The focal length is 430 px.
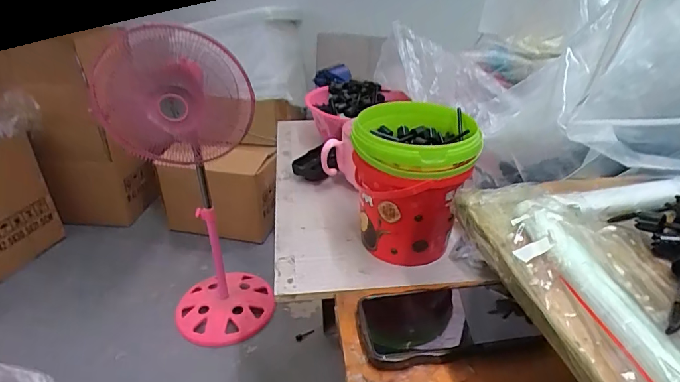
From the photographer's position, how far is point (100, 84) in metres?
1.064

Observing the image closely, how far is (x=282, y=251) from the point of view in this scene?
1.692 feet

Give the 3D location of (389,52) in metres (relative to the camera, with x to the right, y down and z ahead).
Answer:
(0.072, -0.204, 0.635)

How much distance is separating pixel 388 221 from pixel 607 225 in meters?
0.210

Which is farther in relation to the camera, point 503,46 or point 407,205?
point 503,46

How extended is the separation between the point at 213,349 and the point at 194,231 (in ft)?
1.817

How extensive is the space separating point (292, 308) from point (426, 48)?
1.015 metres

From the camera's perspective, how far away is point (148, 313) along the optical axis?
4.781 ft

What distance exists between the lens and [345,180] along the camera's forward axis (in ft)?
2.089

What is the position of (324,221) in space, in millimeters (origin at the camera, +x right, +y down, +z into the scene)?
(-20, 41, 567)

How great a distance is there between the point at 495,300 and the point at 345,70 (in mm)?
536

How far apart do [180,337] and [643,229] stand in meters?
1.345

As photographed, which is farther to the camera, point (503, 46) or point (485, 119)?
point (503, 46)

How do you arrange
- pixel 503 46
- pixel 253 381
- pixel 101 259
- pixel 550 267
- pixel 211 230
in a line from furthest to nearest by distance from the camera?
pixel 101 259 > pixel 211 230 > pixel 253 381 > pixel 503 46 > pixel 550 267

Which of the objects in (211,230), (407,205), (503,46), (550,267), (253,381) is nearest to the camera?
(550,267)

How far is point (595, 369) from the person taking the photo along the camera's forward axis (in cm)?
22.1

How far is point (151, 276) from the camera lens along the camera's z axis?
152.6cm

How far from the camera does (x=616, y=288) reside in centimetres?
24.8

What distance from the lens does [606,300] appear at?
242mm

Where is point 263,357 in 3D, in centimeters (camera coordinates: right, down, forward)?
(-22.1, 47.8, 123.7)

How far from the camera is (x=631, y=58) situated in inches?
20.08

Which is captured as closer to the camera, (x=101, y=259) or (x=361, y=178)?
(x=361, y=178)

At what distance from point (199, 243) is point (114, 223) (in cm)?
38.8
